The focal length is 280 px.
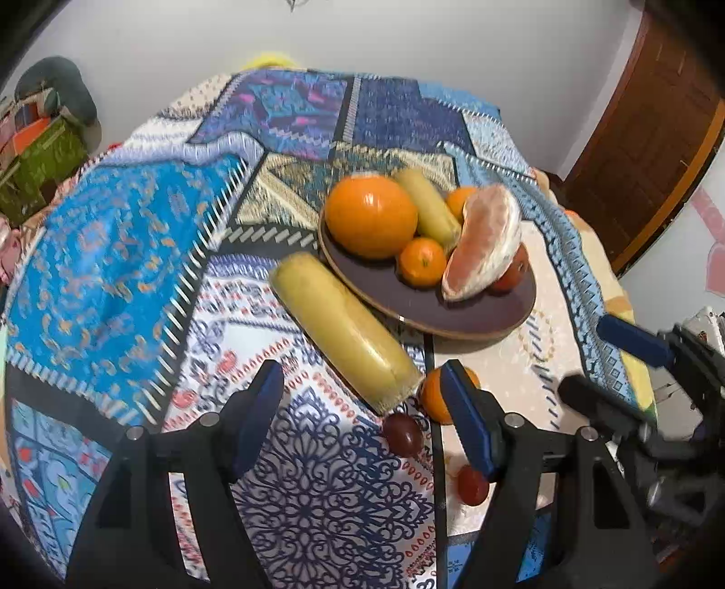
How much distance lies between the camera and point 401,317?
0.162 m

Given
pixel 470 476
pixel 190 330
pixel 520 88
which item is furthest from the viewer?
pixel 520 88

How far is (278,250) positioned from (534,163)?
2.128 metres

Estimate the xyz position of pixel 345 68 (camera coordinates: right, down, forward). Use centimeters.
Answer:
(-7.7, -97.5, 92.5)

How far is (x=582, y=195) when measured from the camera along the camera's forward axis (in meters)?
1.486

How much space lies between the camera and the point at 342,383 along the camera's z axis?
16.2cm

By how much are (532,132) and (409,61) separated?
3.234ft

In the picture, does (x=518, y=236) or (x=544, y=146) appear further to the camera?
(x=544, y=146)

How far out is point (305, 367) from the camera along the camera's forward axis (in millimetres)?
162

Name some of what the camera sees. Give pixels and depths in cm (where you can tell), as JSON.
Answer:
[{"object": "long yellow fruit", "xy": [345, 331], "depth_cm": 14.9}, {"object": "yellow-green fruit", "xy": [431, 207], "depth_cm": 21.8}, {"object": "small mandarin", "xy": [422, 263], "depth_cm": 18.4}, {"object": "patterned blue patchwork cloth", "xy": [136, 272], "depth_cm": 16.3}, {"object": "wooden door", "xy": [657, 136]}, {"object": "peeled pomelo wedge", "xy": [485, 243], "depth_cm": 17.1}]

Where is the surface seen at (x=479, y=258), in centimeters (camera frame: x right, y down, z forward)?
(7.6, -2.3, 17.2)

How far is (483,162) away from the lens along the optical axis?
368 millimetres

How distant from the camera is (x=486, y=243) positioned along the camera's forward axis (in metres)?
0.170

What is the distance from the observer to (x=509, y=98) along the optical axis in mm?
1132

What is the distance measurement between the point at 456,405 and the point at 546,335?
7.04 inches

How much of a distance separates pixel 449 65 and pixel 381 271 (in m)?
1.369

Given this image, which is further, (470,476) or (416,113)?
(416,113)

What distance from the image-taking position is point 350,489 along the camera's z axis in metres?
0.124
